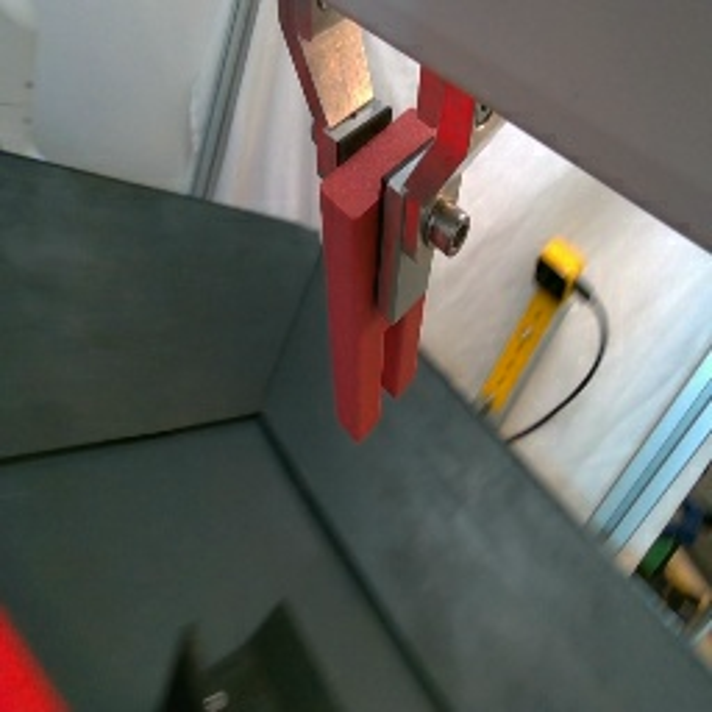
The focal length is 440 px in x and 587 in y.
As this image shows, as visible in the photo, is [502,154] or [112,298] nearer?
[112,298]

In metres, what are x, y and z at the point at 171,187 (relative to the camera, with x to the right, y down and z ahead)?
(-0.428, -0.312, 1.051)

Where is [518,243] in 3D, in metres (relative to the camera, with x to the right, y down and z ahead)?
(0.231, -0.117, 0.585)

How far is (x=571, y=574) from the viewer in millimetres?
447

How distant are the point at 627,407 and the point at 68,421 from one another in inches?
24.08

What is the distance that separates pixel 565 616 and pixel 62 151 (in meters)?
1.058

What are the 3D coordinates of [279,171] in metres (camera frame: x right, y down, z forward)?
(-0.150, -0.311, 0.958)

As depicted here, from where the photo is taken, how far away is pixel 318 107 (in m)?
0.118

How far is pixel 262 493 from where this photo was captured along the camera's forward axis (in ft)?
1.652

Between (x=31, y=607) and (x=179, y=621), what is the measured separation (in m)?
0.106

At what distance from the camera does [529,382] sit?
0.589 metres

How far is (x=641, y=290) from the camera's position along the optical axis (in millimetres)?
507

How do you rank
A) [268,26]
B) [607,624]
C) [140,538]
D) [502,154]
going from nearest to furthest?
[140,538] → [607,624] → [502,154] → [268,26]

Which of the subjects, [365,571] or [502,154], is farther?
[502,154]

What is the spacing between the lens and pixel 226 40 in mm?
916

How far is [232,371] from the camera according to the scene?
1.819 ft

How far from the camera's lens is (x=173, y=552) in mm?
402

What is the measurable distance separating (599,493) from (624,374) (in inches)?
4.50

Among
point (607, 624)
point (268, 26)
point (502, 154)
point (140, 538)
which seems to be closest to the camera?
point (140, 538)

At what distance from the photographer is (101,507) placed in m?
0.398

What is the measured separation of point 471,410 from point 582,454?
0.493 ft

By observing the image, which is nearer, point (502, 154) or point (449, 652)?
point (449, 652)

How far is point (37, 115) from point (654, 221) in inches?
40.96
